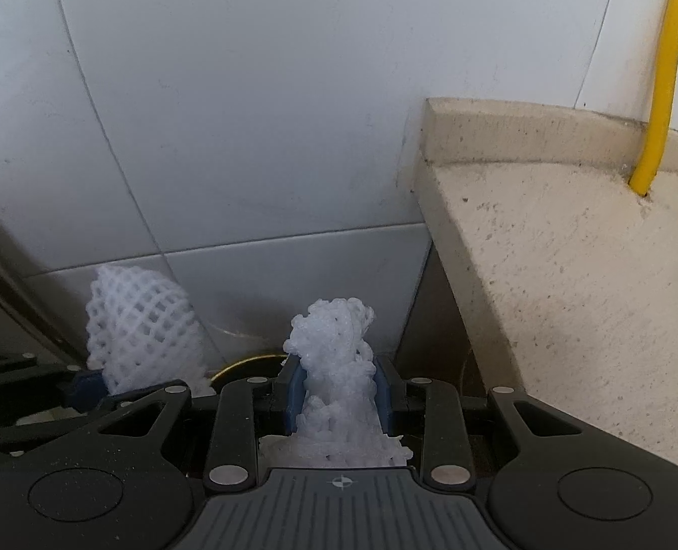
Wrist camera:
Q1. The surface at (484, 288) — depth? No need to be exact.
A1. Depth: 17cm.

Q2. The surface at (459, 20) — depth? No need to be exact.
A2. Depth: 16cm.

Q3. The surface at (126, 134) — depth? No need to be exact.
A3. Depth: 19cm.

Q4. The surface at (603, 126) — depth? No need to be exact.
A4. Depth: 21cm.

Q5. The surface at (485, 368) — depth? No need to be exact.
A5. Depth: 18cm.

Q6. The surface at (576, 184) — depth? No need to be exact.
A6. Depth: 22cm.

